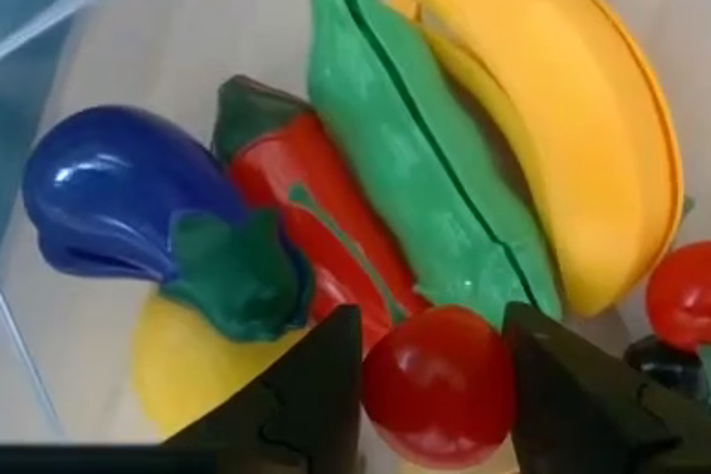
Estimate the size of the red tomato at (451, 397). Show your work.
True size ≈ 2.2 cm
Edges: (393, 331), (495, 447)
Size in the image = √((495 − 393)² + (447 − 331)²) = 154 px
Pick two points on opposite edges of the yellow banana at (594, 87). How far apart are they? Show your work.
True size ≈ 3.2 cm
Edges: (507, 139), (643, 58)
Size in the image = √((643 − 507)² + (139 − 58)²) = 158 px
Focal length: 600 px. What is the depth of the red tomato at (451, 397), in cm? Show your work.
Distance from the camera = focal length × true size ÷ size in the image = 600 × 2.2 ÷ 154 = 8.6 cm
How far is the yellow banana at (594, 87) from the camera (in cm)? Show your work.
Distance from the camera = focal length × true size ÷ size in the image = 600 × 3.2 ÷ 158 = 12.2 cm
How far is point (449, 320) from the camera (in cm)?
9.0
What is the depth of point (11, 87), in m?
0.171
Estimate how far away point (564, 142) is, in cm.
12.4
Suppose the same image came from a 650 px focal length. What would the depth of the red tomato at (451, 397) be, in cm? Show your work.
Distance from the camera = focal length × true size ÷ size in the image = 650 × 2.2 ÷ 154 = 9.3 cm
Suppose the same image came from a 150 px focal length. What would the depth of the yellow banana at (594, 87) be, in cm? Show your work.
Distance from the camera = focal length × true size ÷ size in the image = 150 × 3.2 ÷ 158 = 3.0 cm
